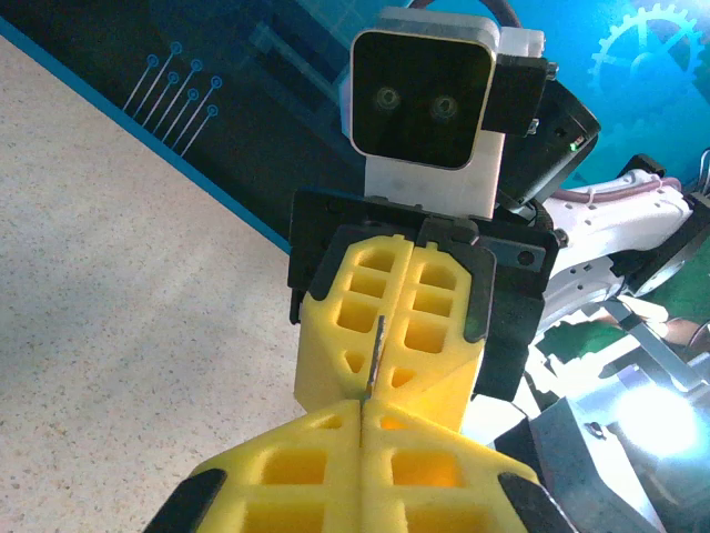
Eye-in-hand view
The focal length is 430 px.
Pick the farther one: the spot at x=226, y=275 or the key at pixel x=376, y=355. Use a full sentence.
Given the spot at x=226, y=275 and the key at pixel x=376, y=355, the farther one from the lens is the spot at x=226, y=275.
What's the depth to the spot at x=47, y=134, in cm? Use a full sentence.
The camera sees the spot at x=47, y=134 at a depth of 50.7cm.
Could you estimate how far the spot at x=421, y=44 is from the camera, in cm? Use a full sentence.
From the viewpoint of this photo, the spot at x=421, y=44 is 12.5cm away.
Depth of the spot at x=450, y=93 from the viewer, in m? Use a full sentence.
The distance from the camera to the spot at x=450, y=93 is 0.133m.
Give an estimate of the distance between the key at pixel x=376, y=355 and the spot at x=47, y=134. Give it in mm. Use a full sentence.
Going straight from the key at pixel x=376, y=355 to the spot at x=47, y=134 covers 576mm.
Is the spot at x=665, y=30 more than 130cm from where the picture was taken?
no
